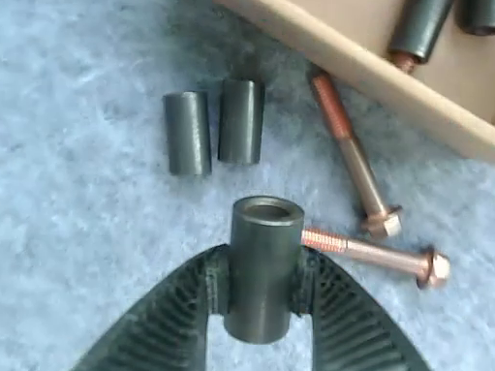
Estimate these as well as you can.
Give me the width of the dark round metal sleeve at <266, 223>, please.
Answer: 16 mm
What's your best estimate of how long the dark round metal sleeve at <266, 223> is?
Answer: 38 mm
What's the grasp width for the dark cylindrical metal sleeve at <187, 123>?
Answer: 17 mm
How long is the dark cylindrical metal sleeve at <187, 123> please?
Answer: 33 mm
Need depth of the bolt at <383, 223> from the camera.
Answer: 182 mm
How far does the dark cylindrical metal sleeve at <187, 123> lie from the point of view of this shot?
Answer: 177 mm
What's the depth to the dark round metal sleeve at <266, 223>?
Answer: 107 mm
